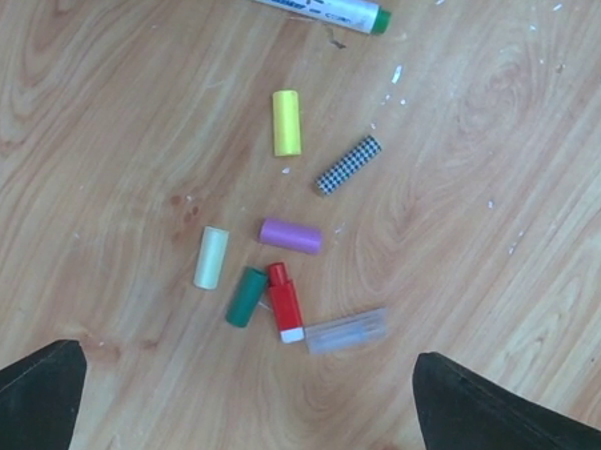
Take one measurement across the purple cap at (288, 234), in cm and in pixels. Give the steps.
Real size: about 3.0 cm
Edges: (262, 229), (320, 242)
Size in the image = sqrt((320 - 262)^2 + (242 - 229)^2) = 59 px
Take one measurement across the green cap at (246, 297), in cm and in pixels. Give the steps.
Real size: about 3.1 cm
Edges: (234, 326), (258, 271)
Size in the image = sqrt((258 - 234)^2 + (326 - 271)^2) = 60 px
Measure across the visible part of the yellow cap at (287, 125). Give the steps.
Real size: about 3.1 cm
Edges: (287, 91), (287, 156)
Size in the image = 156 - 91 = 65 px
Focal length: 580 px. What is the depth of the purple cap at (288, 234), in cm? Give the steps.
Depth = focal length * real size / size in the image = 580 * 3.0 / 59 = 29.5 cm
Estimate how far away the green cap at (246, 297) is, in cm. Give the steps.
Depth = focal length * real size / size in the image = 580 * 3.1 / 60 = 30.0 cm
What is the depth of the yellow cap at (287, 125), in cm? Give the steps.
Depth = focal length * real size / size in the image = 580 * 3.1 / 65 = 27.7 cm
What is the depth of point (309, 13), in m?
0.27
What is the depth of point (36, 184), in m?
0.30
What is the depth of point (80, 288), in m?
0.31
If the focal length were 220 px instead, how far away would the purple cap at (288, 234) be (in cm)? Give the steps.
Depth = focal length * real size / size in the image = 220 * 3.0 / 59 = 11.2 cm
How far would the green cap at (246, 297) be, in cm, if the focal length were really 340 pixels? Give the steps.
Depth = focal length * real size / size in the image = 340 * 3.1 / 60 = 17.6 cm
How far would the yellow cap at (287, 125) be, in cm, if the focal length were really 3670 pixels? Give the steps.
Depth = focal length * real size / size in the image = 3670 * 3.1 / 65 = 175.0 cm
